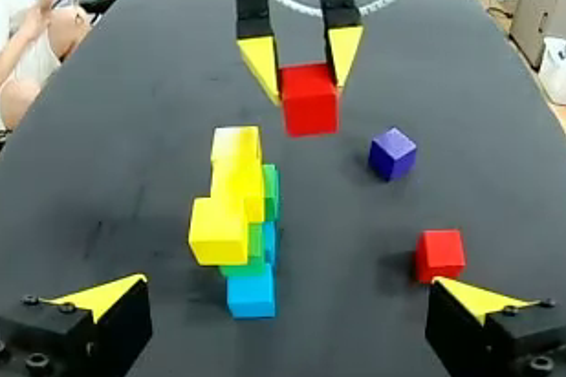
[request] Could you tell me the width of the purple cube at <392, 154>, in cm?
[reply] 4.4 cm.
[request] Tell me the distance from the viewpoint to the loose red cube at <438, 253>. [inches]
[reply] 10.2 in.
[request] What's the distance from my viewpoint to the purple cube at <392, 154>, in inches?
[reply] 12.9 in.
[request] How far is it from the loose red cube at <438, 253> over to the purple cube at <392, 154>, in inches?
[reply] 3.9 in.
